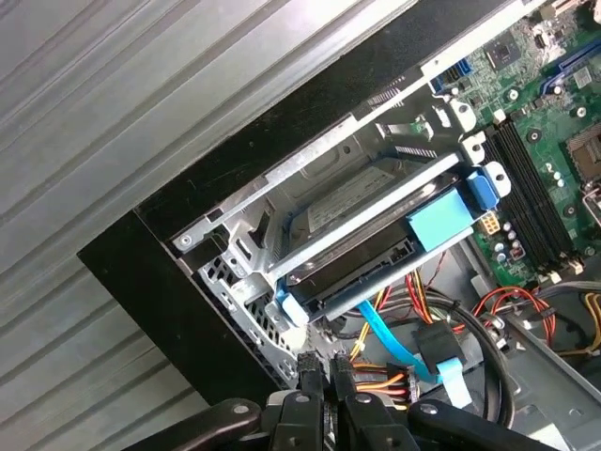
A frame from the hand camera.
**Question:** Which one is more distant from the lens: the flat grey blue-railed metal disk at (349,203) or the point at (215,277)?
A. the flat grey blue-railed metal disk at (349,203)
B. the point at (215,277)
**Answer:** A. the flat grey blue-railed metal disk at (349,203)

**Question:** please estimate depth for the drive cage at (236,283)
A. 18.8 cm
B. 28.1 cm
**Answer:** A. 18.8 cm

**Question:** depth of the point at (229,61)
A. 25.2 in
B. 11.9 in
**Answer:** B. 11.9 in

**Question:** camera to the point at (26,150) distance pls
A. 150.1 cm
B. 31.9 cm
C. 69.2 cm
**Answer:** B. 31.9 cm

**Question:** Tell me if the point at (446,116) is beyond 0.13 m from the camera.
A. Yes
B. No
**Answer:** A. Yes

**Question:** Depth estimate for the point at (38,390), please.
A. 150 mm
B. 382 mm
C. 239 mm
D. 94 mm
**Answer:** B. 382 mm

